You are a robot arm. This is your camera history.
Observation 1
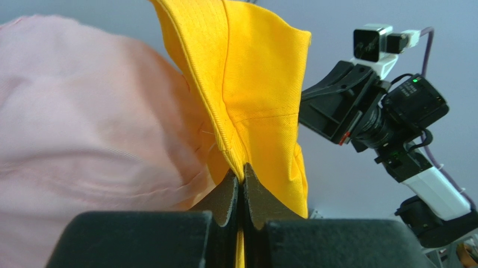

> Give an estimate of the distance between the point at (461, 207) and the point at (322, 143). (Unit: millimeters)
485 mm
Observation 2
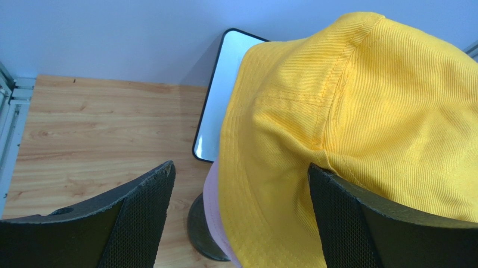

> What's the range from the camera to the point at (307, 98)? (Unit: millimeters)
138 mm
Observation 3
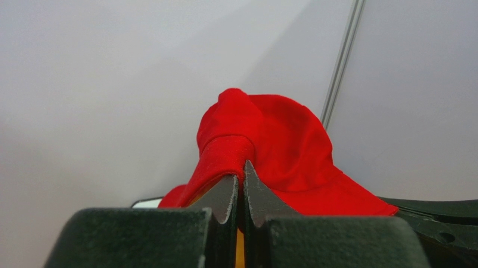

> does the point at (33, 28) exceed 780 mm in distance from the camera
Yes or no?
No
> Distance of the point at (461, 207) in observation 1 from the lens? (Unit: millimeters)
410 mm
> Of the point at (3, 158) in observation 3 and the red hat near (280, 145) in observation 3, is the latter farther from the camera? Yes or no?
No
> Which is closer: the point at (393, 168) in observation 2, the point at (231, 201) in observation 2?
The point at (393, 168) in observation 2
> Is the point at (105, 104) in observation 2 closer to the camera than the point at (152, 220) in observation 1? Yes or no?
No
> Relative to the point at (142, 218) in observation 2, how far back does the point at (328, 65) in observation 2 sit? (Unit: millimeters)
37 mm
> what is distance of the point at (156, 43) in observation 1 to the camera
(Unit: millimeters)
713 mm
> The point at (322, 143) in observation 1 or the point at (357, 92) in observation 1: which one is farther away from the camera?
The point at (322, 143) in observation 1
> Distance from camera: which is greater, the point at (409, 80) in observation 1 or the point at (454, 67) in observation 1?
The point at (454, 67) in observation 1
